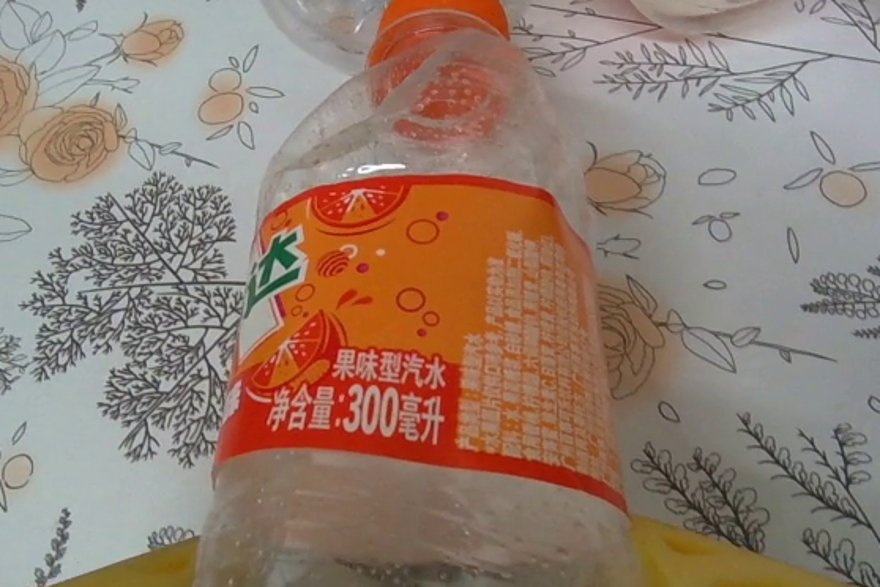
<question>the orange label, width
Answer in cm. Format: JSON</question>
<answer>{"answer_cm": 4.8}</answer>
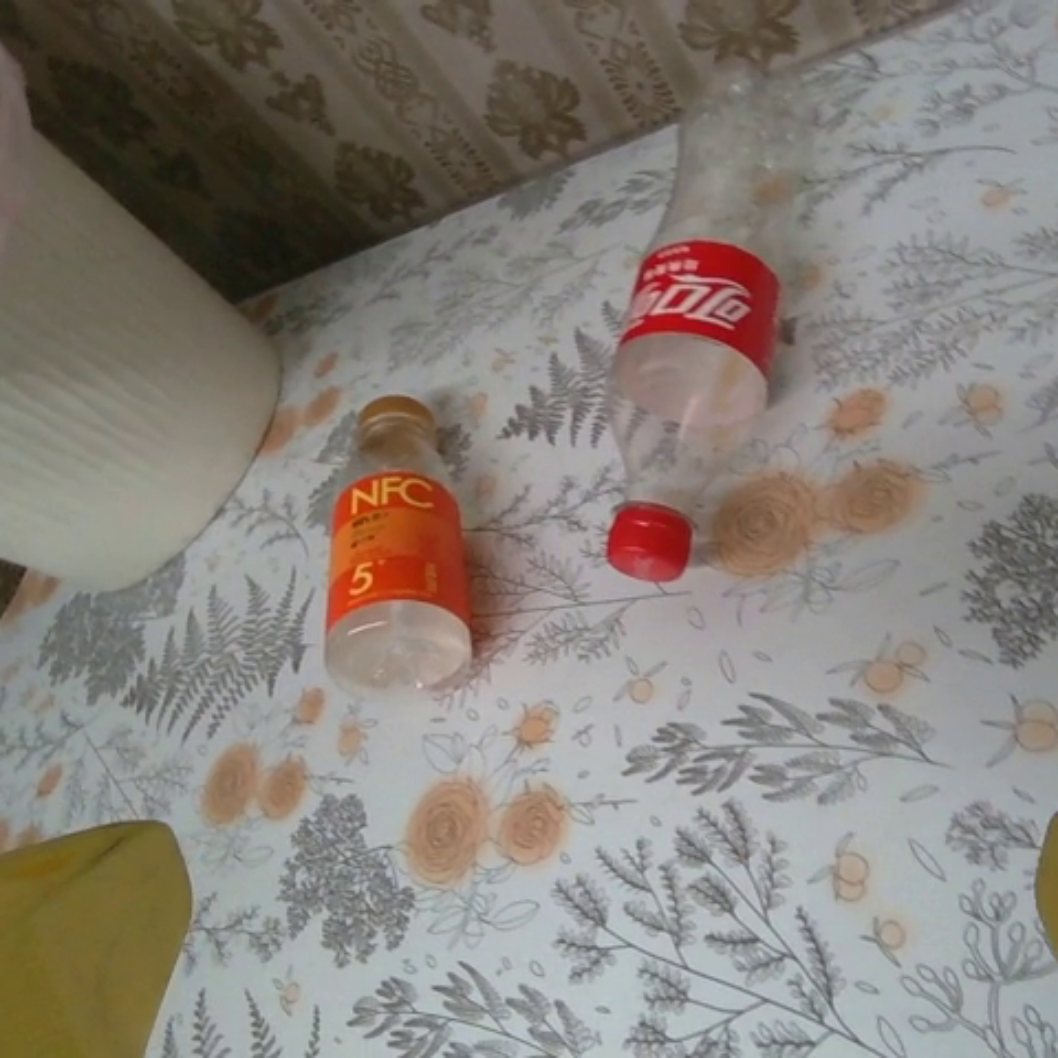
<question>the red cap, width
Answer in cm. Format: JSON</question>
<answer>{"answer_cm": 3.0}</answer>
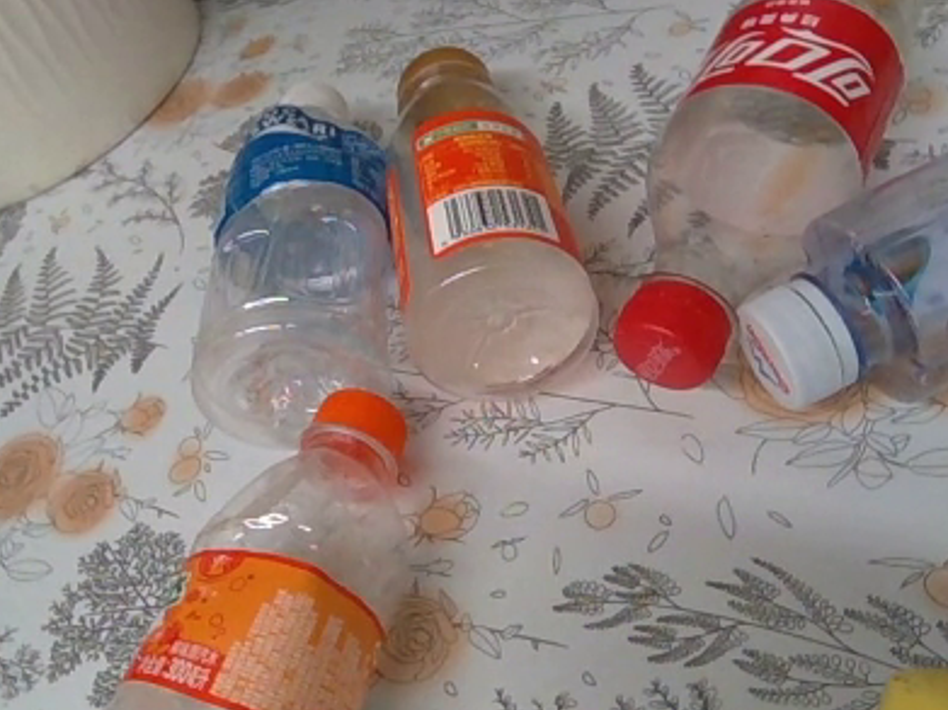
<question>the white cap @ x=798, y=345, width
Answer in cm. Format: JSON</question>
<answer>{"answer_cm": 2.7}</answer>
